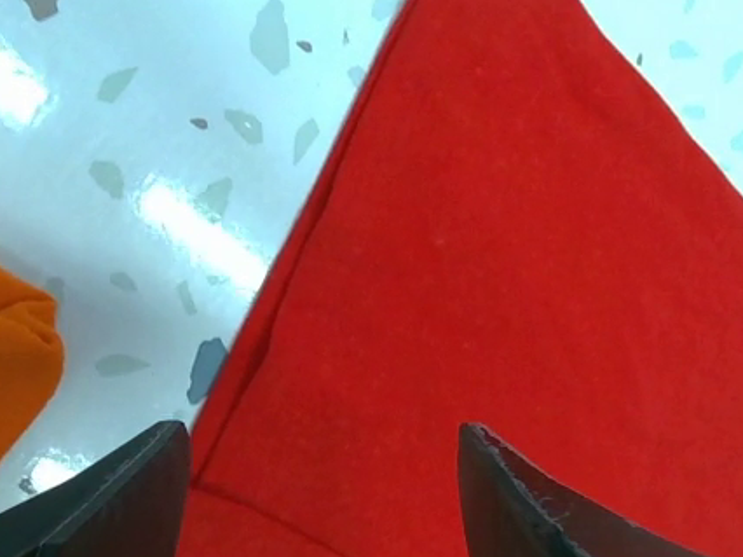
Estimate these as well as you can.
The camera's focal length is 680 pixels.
How much left-right adjustment before the fingers are lined up with the red cloth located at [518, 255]?
[A] right 0.070 m
[B] left 0.070 m
=> [A] right 0.070 m
Along the tool's pointing axis, how far past the tip is the red cloth?
[A] 0.044 m
[B] 0.178 m
[C] 0.070 m
[D] 0.112 m
=> [D] 0.112 m
